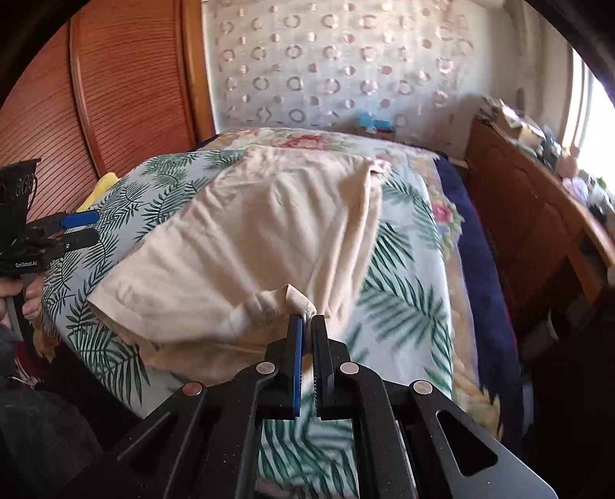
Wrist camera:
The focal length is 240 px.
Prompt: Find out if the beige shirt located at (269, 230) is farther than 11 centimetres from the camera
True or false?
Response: True.

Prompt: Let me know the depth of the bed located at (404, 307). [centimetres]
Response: 19.3 centimetres.

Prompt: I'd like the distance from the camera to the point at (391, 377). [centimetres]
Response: 15.2 centimetres.

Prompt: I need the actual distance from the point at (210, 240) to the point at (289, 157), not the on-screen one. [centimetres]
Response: 20.7 centimetres.

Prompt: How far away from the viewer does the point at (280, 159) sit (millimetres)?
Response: 363 millimetres.

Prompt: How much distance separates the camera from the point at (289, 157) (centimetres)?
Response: 36.5 centimetres.

